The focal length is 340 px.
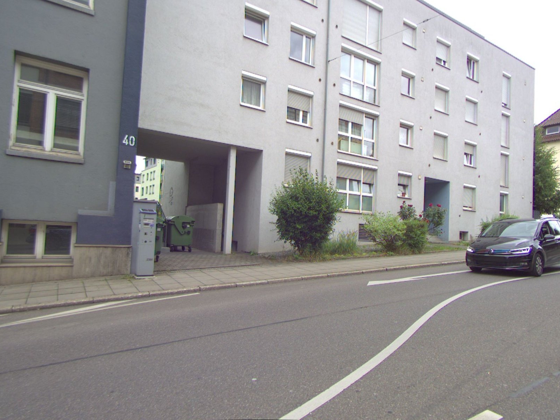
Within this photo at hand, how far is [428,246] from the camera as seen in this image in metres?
17.0

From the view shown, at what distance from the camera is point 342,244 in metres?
14.3

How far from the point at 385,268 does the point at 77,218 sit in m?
9.01

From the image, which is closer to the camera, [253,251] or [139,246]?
[139,246]

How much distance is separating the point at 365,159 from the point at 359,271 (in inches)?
335

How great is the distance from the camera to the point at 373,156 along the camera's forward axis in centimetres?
1822

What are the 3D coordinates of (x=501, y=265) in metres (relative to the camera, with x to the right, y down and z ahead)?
(7.23, 1.76, 11.65)

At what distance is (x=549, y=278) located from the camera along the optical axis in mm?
8947

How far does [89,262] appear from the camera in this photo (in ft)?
27.7

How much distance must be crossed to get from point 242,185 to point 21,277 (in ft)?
30.8

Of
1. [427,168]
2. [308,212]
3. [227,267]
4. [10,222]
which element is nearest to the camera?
[10,222]

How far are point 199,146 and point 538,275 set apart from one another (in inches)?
505

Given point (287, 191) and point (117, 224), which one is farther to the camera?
point (287, 191)

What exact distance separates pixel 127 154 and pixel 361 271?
7.49 m

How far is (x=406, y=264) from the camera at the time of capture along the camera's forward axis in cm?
1202

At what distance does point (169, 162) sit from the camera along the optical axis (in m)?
21.1

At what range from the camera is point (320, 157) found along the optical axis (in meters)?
16.2

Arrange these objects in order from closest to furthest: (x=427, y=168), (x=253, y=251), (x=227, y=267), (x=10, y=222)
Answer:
(x=10, y=222) < (x=227, y=267) < (x=253, y=251) < (x=427, y=168)

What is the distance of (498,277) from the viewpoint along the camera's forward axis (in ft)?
30.9

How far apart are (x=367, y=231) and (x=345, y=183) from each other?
9.23 feet

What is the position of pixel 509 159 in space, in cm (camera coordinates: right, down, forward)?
(1677, -355, 2613)

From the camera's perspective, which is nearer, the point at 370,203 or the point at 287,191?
the point at 287,191

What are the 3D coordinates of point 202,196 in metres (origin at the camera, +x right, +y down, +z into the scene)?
(-4.21, -0.73, 18.49)
